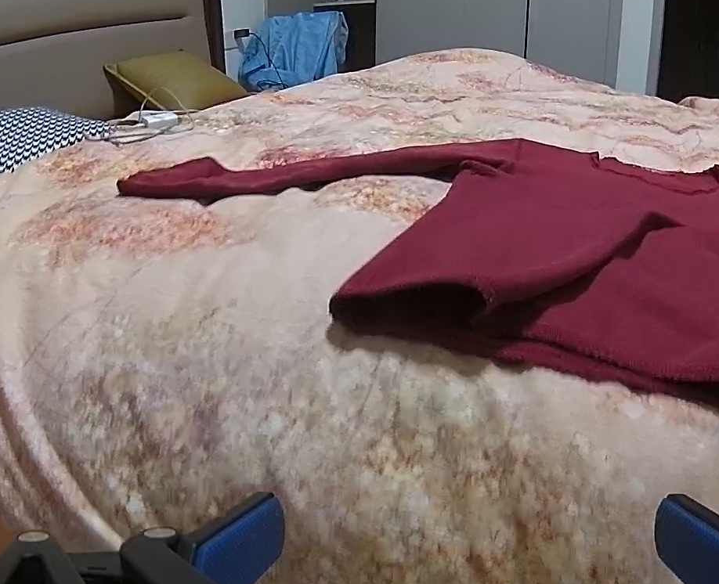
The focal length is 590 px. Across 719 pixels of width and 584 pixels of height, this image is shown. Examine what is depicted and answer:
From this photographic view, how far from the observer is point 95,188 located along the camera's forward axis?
647 mm

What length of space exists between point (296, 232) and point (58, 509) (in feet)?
0.900

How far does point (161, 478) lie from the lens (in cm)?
30.8

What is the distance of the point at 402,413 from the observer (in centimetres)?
29.5

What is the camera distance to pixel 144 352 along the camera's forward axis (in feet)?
1.191

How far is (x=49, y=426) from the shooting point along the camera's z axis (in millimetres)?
344

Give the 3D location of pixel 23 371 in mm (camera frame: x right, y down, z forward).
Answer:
(-250, 49, 374)

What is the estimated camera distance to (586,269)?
0.361m

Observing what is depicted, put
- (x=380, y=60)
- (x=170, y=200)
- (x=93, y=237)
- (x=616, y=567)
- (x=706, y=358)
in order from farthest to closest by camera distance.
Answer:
1. (x=380, y=60)
2. (x=170, y=200)
3. (x=93, y=237)
4. (x=706, y=358)
5. (x=616, y=567)

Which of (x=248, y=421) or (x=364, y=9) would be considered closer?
(x=248, y=421)

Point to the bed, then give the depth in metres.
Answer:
[150, 316], 0.386 metres

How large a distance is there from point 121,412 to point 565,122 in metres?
0.994

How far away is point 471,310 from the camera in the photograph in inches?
12.77

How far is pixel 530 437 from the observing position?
0.871ft

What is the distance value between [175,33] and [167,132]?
1.317m

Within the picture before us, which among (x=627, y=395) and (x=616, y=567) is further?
(x=627, y=395)

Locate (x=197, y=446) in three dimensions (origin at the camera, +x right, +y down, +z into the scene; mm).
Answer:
(-93, 83, 309)

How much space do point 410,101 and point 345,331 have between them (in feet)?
3.325
